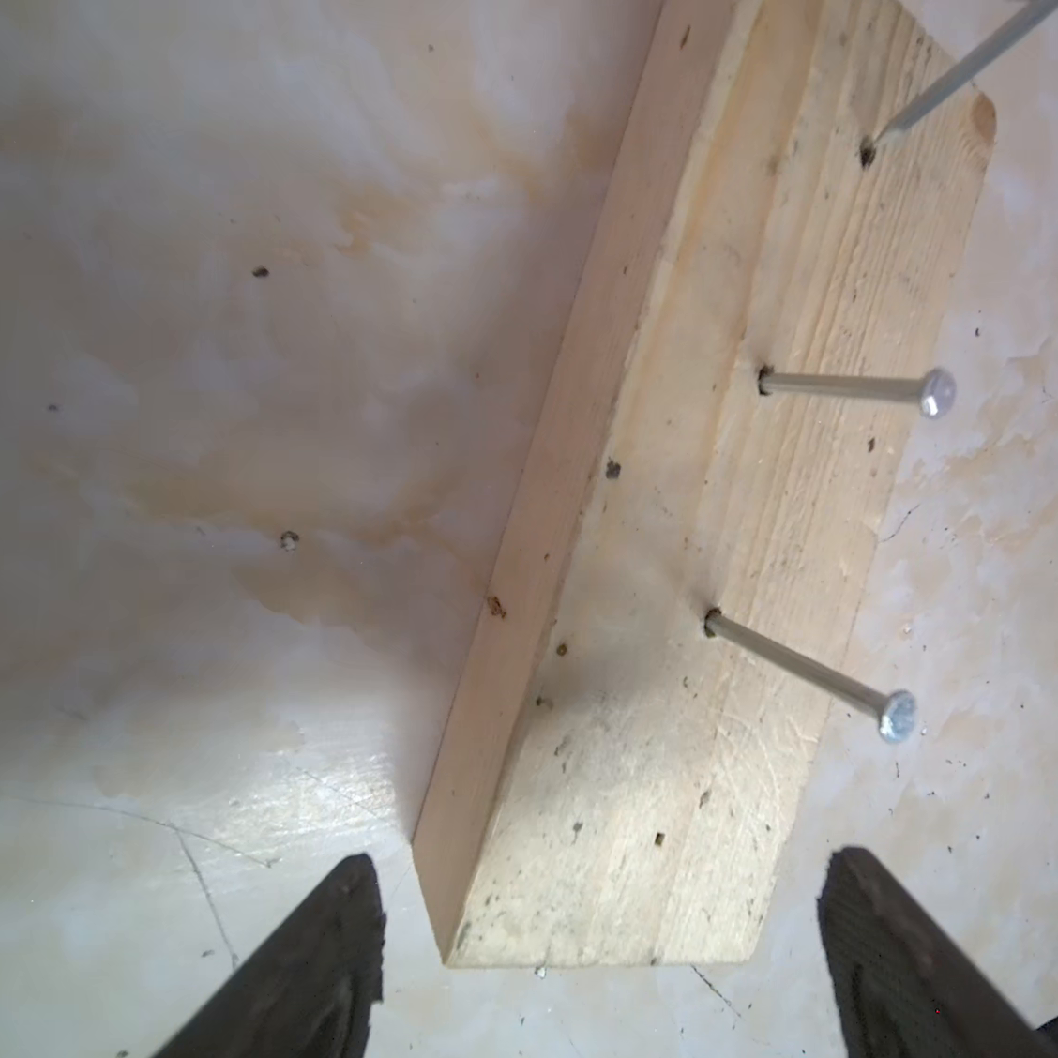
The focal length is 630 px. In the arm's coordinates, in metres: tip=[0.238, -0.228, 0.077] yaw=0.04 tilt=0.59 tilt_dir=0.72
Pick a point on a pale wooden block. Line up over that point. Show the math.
Pale wooden block: pixel (629, 744)
Going straight down, the gripper lands at: (528, 806)
Gap right in the picture ≈ 0.022 m
Gap up in the picture ≈ 0.007 m
Picture right, in the arm's axes = (cos(yaw), sin(yaw)) = (cos(0.04), sin(0.04)) = (0.999, 0.040)
Picture up, in the arm's axes = (-sin(yaw), cos(yaw)) = (-0.040, 0.999)
Move = gap right · picture right + gap up · picture up = 0.022 · (0.999, 0.040) + 0.007 · (-0.040, 0.999) = (0.022, 0.008) m
New position = tip + move = (0.238, -0.228) + (0.022, 0.008) = (0.260, -0.220) m
Length of the move = √(0.022² + 0.008²) = 0.023 m
Already lined up (within 0.02 m)? 0.023 ≥ 0.02, so no
